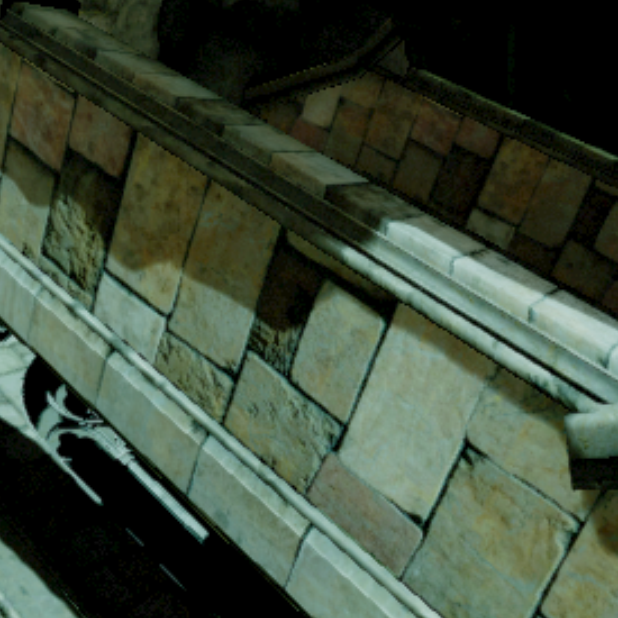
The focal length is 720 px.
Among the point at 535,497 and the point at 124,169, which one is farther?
the point at 124,169

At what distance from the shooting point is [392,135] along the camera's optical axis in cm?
1001

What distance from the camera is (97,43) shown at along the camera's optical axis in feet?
16.4

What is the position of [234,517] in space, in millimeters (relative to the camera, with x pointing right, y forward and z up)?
(-412, 4525, -1212)

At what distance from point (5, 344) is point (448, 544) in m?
8.49

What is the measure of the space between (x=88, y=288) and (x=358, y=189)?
7.18ft

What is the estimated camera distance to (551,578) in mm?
3366

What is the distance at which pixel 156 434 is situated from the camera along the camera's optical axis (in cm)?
485

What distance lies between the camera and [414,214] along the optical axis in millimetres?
3923

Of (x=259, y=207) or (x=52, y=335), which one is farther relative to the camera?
(x=52, y=335)

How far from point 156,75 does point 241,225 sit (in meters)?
1.39

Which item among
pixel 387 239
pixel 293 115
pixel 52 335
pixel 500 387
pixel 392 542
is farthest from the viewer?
pixel 293 115

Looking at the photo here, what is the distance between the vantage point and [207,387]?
4.58 metres

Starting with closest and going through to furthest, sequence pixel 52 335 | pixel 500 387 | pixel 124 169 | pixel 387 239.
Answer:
pixel 500 387 → pixel 387 239 → pixel 124 169 → pixel 52 335

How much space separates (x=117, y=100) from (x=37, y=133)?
2.95 feet

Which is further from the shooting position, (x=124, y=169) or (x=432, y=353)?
(x=124, y=169)

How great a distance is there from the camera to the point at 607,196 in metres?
8.31

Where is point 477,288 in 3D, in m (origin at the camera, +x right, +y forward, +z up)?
(0.83, 3.42, 0.11)

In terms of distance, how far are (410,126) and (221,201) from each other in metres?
6.22

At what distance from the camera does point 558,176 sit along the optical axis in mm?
8632

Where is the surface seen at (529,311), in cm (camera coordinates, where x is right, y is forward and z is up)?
(104, 329, 0)

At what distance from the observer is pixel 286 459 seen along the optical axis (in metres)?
4.28

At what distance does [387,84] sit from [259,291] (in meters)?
6.66
